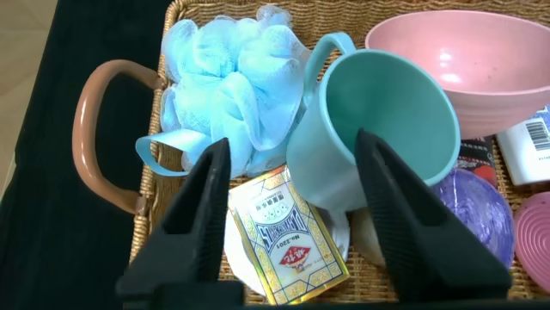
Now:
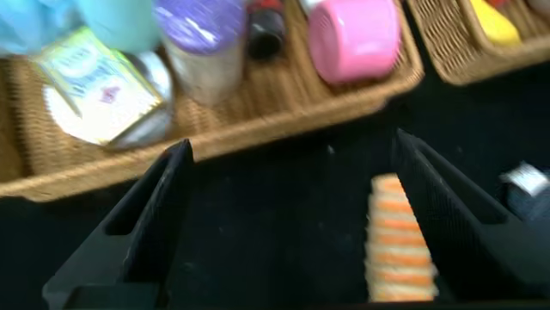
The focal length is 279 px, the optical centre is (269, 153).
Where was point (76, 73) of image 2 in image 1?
[266, 222]
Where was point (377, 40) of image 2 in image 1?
out of view
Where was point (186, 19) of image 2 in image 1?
hidden
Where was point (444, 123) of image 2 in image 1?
out of view
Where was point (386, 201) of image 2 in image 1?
out of view
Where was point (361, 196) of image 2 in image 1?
out of view
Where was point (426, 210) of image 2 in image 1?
on the gripper
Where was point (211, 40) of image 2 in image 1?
hidden
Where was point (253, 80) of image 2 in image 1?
hidden
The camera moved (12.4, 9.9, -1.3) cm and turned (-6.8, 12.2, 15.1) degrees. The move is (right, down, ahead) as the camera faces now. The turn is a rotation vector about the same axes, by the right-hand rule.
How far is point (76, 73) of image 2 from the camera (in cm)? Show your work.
Same point in image 1: (266, 222)
Lens distortion: small
Without the rotation = (266, 222) rotated by (6.8, -12.2, -15.1) degrees = (221, 195)
Parallax in x = 221 - 76 = 145 px
Pixels from centre = 221 - 269 = -48 px
Depth = (focal length * move right - pixels from centre * move ahead) / parallax = (279 * 12.4 - (-48) * (-1.3)) / 145 = (3459.6 - 62.4) / 145 = 3397.2 / 145 = 23.4 cm
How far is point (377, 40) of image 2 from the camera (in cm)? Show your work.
Same point in image 1: out of view, so can't triangulate
Estimated depth ≈ 24.5 cm
